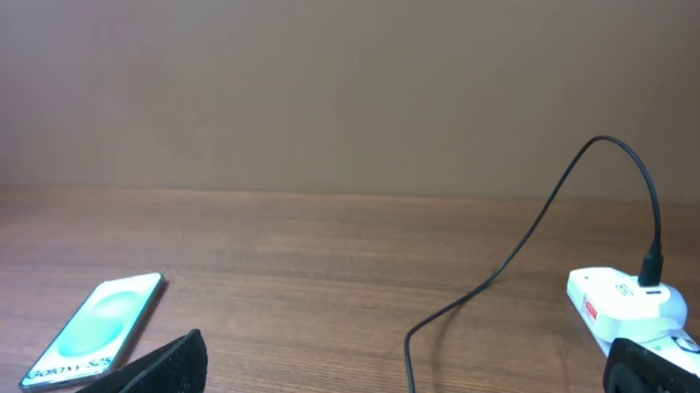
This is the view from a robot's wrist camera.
In this image, how far are the gripper's fingertips from the phone at (86, 348) in m? A rough figure will do. Roughly 0.39 metres
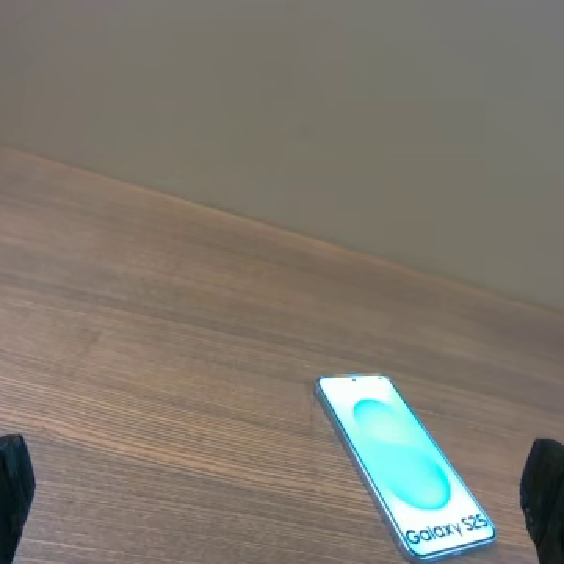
In this image, how far are the gripper's fingertips from the phone at (439, 524) in m? A rough figure will do. Roughly 0.26 metres
